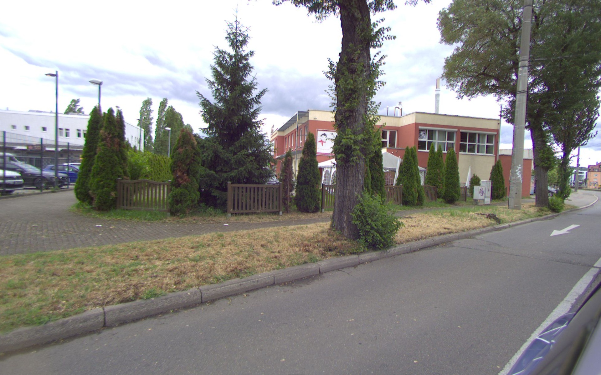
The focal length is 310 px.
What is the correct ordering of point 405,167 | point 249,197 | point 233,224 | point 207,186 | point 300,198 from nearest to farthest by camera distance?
point 233,224 → point 249,197 → point 207,186 → point 300,198 → point 405,167

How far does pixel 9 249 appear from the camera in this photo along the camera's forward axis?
18.1 ft

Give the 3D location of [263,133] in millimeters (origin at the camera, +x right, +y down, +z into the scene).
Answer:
(-1412, -2074, 13179)

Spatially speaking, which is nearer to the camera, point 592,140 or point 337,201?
point 337,201

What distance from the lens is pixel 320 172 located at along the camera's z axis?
1197 cm

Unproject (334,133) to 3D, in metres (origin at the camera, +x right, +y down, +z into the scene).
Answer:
(0.82, -1.05, 6.73)

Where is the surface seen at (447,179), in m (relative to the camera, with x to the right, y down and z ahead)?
(9.47, -0.28, 19.45)

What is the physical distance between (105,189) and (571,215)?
836 inches

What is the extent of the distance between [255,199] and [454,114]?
22.7 metres

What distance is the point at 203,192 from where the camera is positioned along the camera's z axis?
38.3 ft

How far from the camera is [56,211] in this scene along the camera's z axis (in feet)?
33.5

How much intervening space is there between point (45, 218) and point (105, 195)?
166 centimetres

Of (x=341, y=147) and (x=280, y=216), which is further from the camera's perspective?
(x=280, y=216)

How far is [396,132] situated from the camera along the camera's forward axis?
2890 cm

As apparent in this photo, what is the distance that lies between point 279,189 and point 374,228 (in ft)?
16.5

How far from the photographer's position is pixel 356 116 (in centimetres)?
644

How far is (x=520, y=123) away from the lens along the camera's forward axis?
15.8 meters

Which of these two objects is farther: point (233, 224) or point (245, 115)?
point (245, 115)

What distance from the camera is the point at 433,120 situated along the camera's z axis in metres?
26.7

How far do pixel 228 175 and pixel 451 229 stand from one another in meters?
7.14

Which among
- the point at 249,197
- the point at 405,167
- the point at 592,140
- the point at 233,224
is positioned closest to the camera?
the point at 233,224

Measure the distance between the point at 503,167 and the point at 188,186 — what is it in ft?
83.8

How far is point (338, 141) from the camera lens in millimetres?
6570
